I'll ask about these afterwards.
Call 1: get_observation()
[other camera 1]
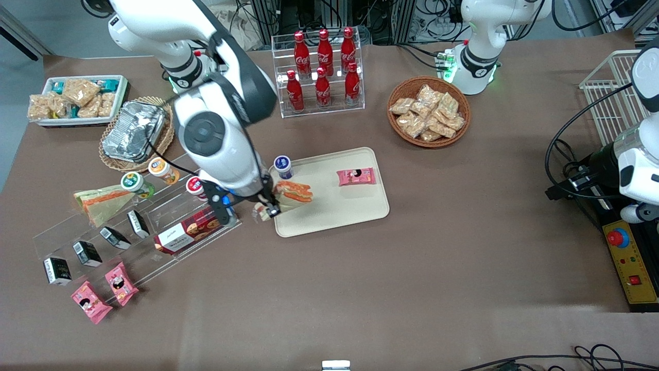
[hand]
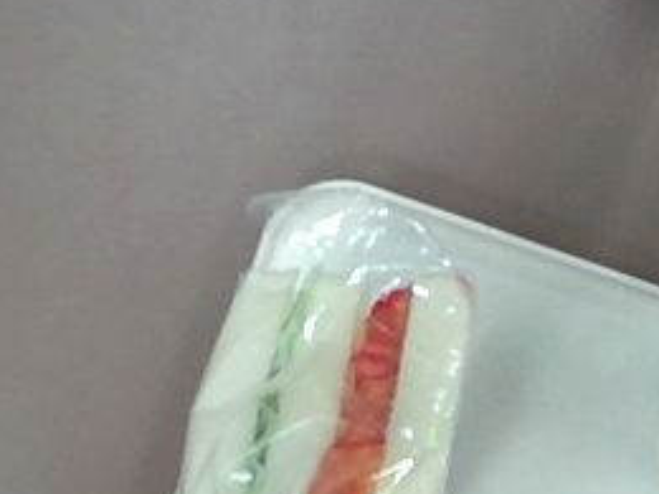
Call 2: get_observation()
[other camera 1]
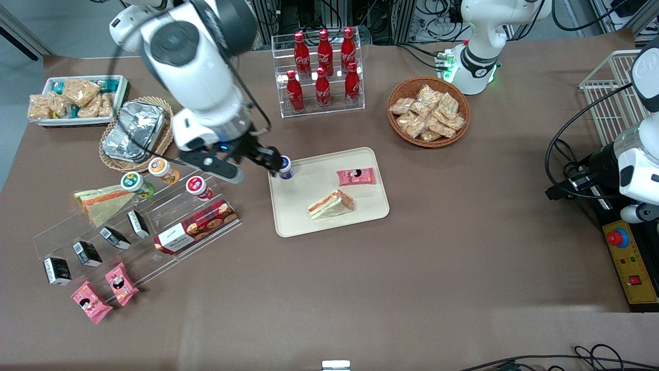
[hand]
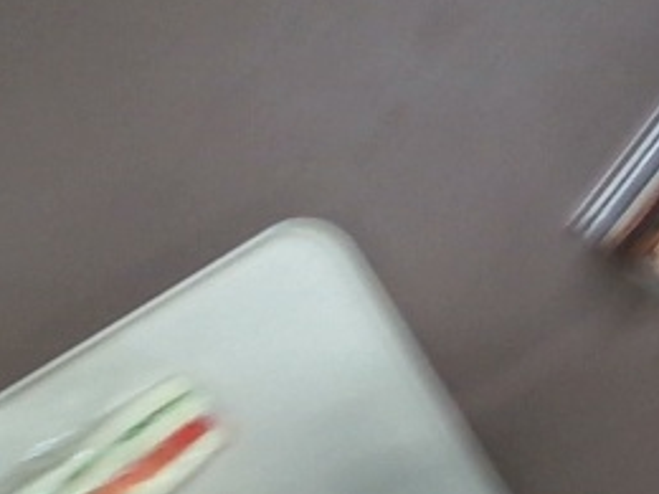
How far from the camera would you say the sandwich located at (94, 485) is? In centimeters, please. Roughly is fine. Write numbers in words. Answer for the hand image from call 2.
fifty-four centimetres

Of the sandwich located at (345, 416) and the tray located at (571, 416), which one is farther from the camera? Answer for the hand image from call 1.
the tray

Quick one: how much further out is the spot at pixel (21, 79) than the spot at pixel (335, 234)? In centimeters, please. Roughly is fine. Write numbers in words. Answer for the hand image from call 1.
twenty-one centimetres

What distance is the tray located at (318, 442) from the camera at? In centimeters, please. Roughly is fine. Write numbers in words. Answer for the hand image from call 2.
fifty-five centimetres

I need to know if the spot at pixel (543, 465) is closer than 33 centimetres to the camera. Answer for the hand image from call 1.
no

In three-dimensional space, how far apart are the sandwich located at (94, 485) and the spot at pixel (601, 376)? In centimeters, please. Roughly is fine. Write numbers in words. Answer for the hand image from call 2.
twenty-nine centimetres

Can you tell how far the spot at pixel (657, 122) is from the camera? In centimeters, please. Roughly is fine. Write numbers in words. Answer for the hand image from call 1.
forty-one centimetres

